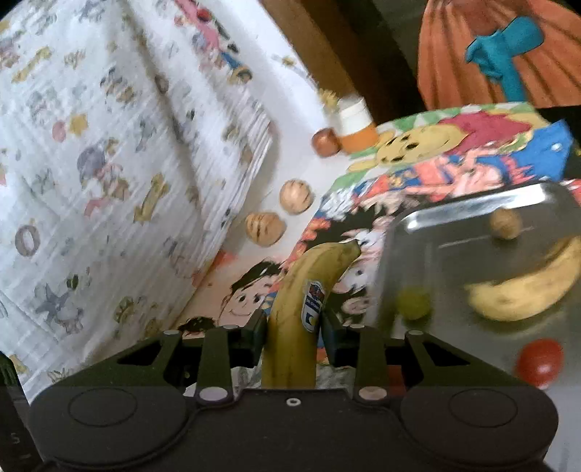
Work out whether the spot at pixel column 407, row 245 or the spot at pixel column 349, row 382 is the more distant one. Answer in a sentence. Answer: The spot at pixel column 407, row 245 is the farther one.
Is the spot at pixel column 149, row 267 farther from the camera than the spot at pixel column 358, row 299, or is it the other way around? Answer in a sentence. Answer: The spot at pixel column 149, row 267 is the farther one.
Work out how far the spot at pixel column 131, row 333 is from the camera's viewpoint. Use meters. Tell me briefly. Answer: Looks like 0.280 m.
